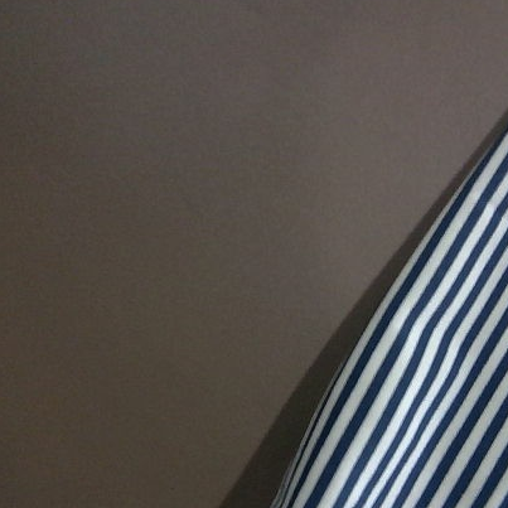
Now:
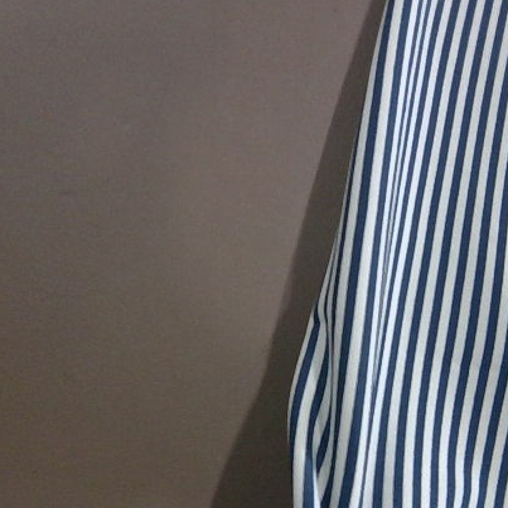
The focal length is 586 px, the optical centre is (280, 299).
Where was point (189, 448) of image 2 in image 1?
[292, 326]
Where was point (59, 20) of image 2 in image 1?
out of view
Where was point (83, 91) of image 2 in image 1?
out of view
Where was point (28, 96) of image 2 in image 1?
out of view
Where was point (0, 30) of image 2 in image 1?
out of view
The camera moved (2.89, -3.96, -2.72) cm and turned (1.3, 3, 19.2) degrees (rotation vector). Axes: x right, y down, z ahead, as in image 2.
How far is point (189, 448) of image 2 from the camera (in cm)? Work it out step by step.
Same point in image 1: (292, 326)
Lens distortion: small
Corrected for the turn = (292, 326) rotated by (-1.3, -3, -19.2) degrees = (272, 339)
Shift in y = 339 − 448 = -109 px
Pixels from centre = 339 − 299 = 40 px
Depth = (focal length × move down − pixels from centre × move ahead) / shift = (586 × (-3.96) − 40 × (-2.72)) / (-109) = (-2320.56 − (-108.8)) / (-109) = -2211.76 / (-109) = 20.3 cm
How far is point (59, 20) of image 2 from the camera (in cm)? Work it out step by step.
Same point in image 1: out of view, so can't triangulate
Depth ≈ 22.6 cm
